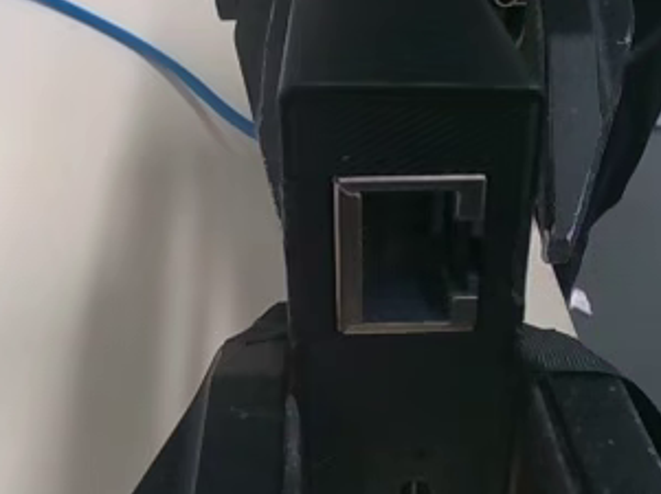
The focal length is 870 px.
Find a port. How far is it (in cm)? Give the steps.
Pixel: (409, 233)
Endpoints: (337, 254), (479, 254)
Span in the image = 479 - 337 = 142 px
Real span ≈ 1.3 cm
Depth = focal length * real span / span in the image = 870 * 1.3 / 142 = 8.0 cm
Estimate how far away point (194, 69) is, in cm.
38.5
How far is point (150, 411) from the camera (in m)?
0.224
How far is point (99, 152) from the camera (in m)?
0.311
